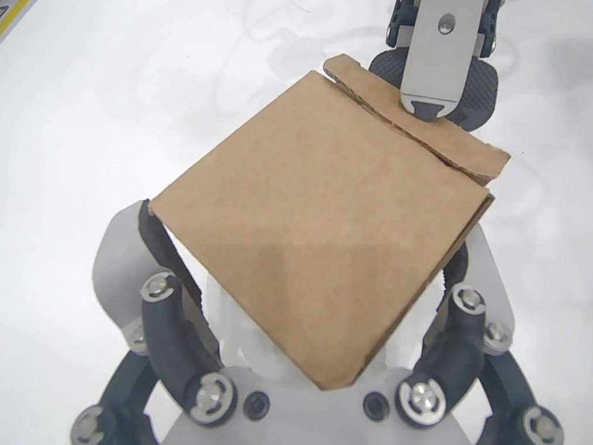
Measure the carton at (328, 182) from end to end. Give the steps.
Actual size ≈ 8.4 cm
Endpoints: (261, 110), (426, 285)
Size in pixels = √((426 - 261)² + (285 - 110)²) = 241 px
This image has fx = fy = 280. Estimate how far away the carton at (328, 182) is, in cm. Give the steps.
Depth = focal length × actual size / size in pixels = 280 × 8.4 / 241 = 9.8 cm
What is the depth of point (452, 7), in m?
0.089
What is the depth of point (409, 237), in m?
0.086
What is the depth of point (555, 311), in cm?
14.9
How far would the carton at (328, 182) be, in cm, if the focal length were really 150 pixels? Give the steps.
Depth = focal length × actual size / size in pixels = 150 × 8.4 / 241 = 5.2 cm
